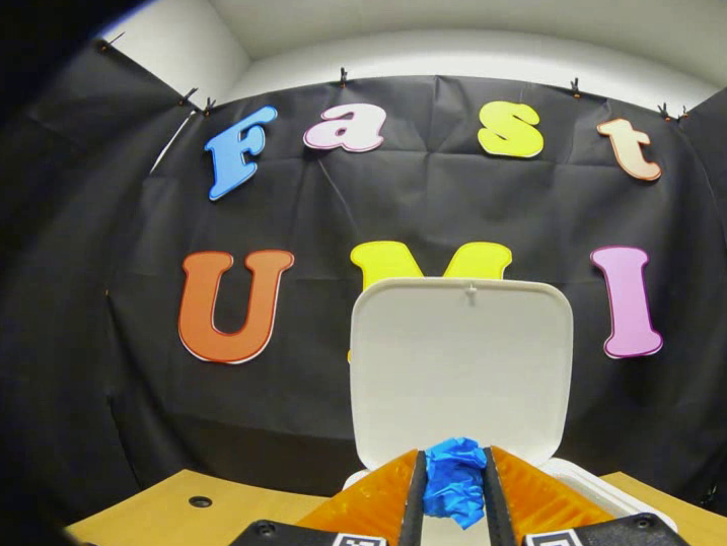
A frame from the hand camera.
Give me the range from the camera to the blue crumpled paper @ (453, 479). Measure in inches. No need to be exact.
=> 4 inches
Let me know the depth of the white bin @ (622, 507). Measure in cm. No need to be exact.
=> 10 centimetres
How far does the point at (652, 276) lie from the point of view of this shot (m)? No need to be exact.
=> 0.52 metres
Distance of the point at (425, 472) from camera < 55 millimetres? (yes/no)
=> no
